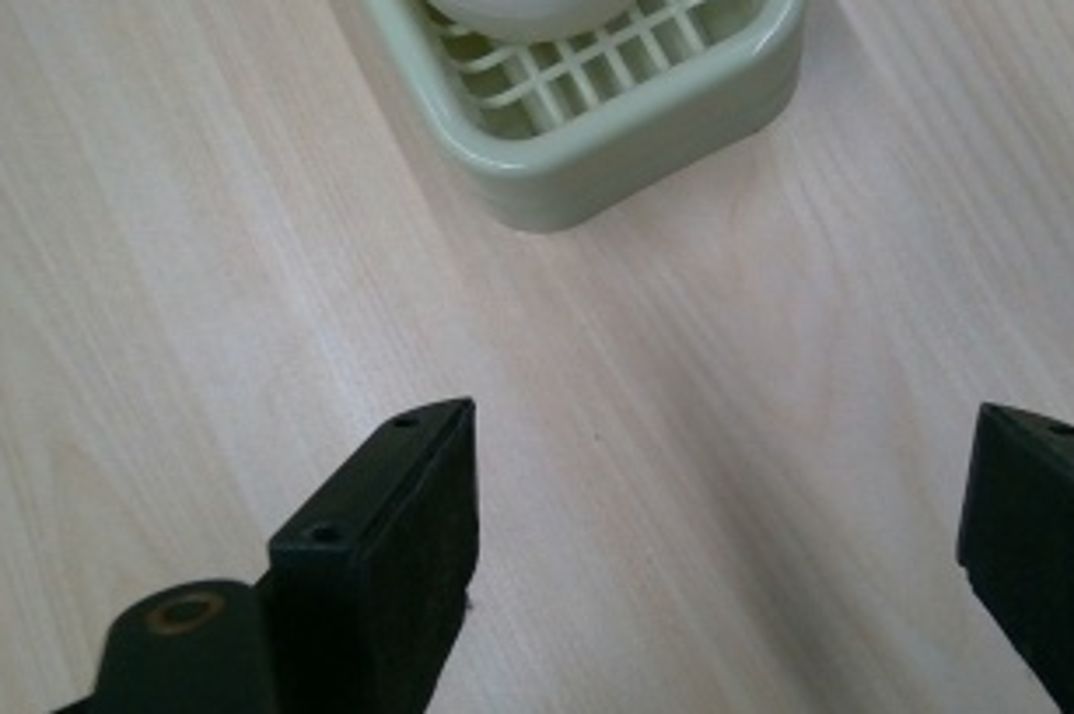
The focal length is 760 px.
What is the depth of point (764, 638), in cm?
17.5
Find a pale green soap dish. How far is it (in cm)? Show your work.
Position in the image: (568, 120)
Edges: (418, 101), (788, 101)
Apparent span = 788 − 418 = 370 px
Actual span ≈ 8.2 cm
Distance = focal length × actual span ÷ apparent span = 760 × 8.2 ÷ 370 = 16.8 cm
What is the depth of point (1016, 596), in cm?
8.9
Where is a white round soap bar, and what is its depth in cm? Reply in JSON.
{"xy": [516, 15], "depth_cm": 15.2}
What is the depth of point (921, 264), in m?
0.18
